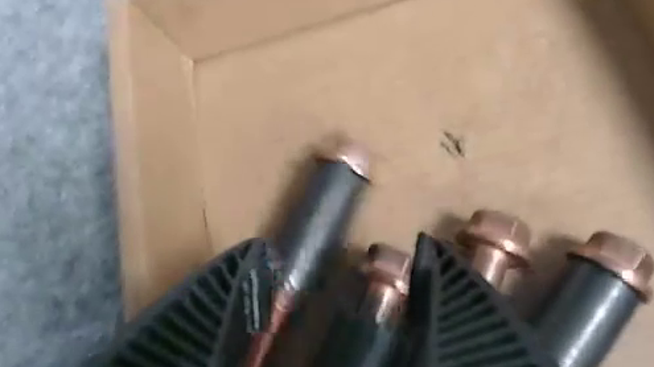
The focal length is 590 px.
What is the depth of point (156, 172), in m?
0.15
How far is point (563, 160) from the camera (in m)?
0.17
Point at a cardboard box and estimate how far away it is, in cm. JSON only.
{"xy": [526, 7], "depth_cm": 18.8}
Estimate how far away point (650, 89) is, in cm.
16.9
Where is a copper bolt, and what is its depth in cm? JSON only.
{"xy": [497, 238], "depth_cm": 14.3}
